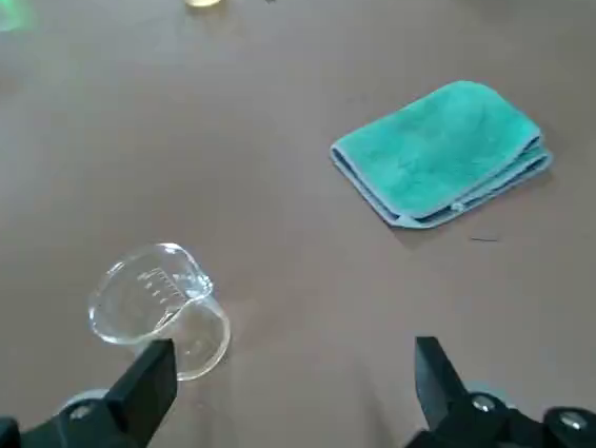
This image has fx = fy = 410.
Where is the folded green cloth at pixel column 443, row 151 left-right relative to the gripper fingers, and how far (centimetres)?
10.7 right
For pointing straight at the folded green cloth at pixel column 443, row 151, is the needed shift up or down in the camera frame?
up
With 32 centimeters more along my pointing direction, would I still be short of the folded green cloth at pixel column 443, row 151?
no
